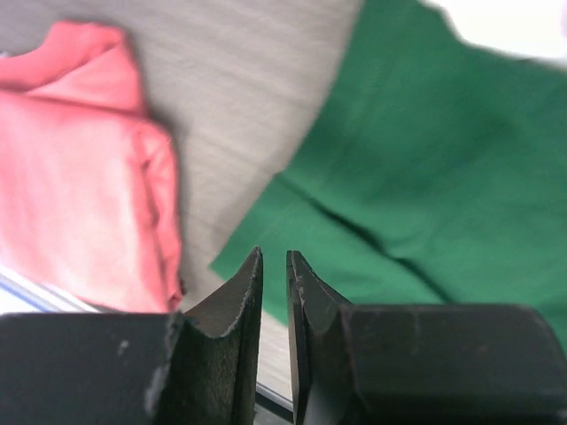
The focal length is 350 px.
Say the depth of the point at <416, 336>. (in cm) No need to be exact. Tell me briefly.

The point at <416, 336> is at a depth of 3 centimetres.

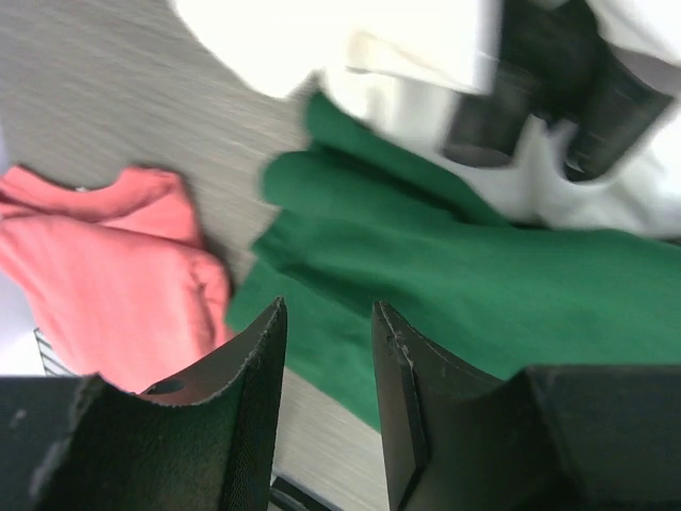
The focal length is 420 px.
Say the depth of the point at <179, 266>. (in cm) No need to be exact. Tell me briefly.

The point at <179, 266> is at a depth of 28 centimetres.

